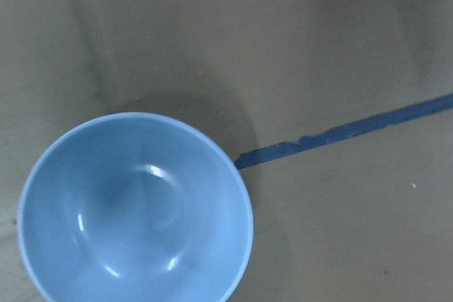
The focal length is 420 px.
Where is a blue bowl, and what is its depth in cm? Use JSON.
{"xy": [136, 220], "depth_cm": 28.8}
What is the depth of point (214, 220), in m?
0.272
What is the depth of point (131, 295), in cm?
27.6
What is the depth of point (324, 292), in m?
0.307
